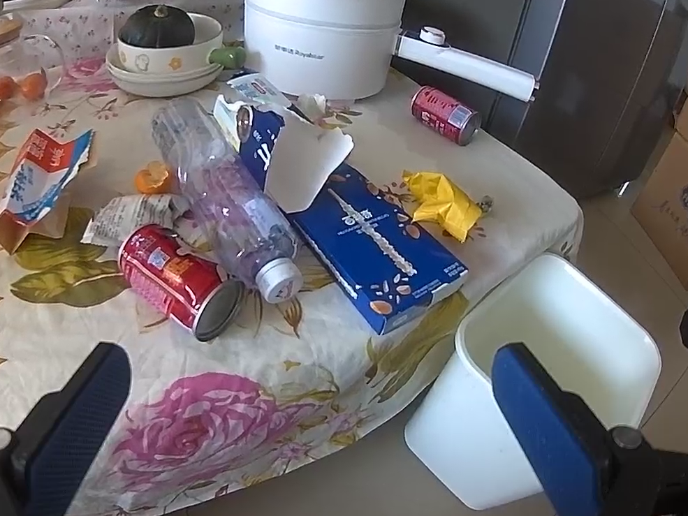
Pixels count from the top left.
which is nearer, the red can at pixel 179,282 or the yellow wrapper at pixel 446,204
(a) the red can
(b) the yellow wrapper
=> (a)
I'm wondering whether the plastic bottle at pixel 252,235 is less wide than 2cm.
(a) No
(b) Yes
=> (a)
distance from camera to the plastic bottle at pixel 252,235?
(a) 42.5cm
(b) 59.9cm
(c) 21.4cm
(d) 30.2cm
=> (d)
